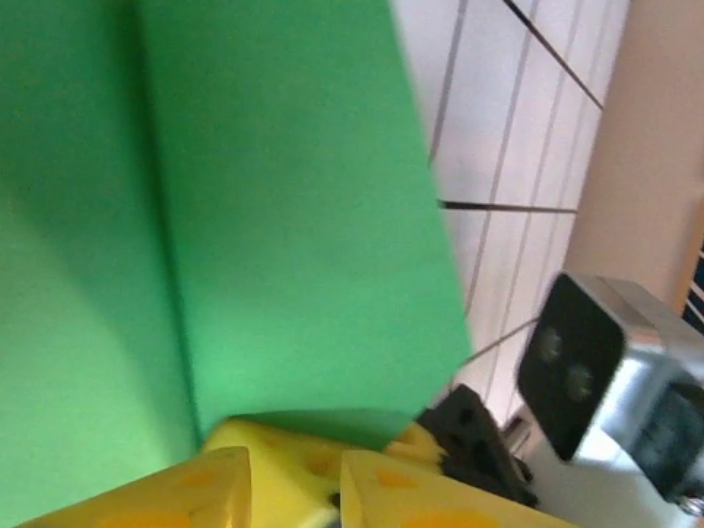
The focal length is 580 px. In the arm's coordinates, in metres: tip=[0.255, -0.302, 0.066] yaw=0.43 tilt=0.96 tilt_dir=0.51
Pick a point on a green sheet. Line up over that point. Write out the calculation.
Green sheet: pixel (319, 278)
Where the gripper would land: (80, 369)
Error right in the image ~ 0.036 m
Error up in the image ~ 0.018 m
Image right, in the arm's axes = (cos(yaw), sin(yaw)) = (cos(0.43), sin(0.43)) = (0.909, 0.417)
Image up, in the arm's axes = (-sin(yaw), cos(yaw)) = (-0.417, 0.909)
Move = error right * image right + error up * image up = 0.036 * (0.909, 0.417) + 0.018 * (-0.417, 0.909) = (0.025, 0.031) m
New position = tip + move = (0.255, -0.302) + (0.025, 0.031) = (0.280, -0.271) m
Distance to move = sqrt(0.025**2 + 0.031**2) = 0.040 m
Lined up before the move (within 0.02 m)? 0.040 >= 0.02, so no
